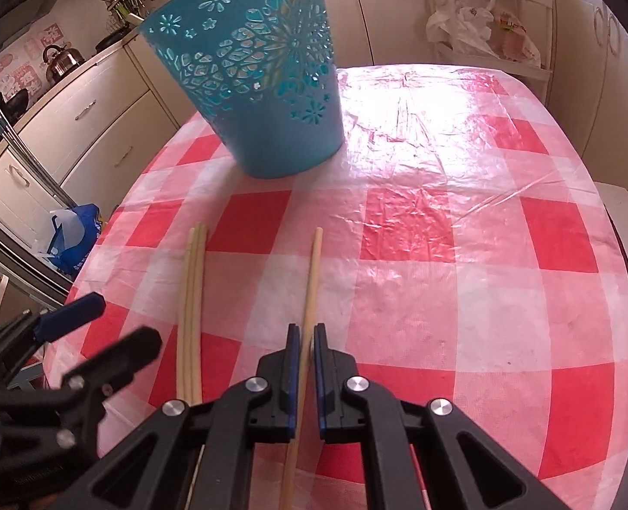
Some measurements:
How do the point at <495, 250> and the point at <165, 414> compare, which is closer to the camera?
the point at <165, 414>

is the point at <111, 218> more distant from the lens than the counter located at <479, 246>
yes

Determine whether the single chopstick located at <312, 276> is positioned farther from the camera than the point at <375, 145>.
no

How far is the point at <147, 382> located from the single chopstick located at <312, 276>?
approximately 5.1 inches

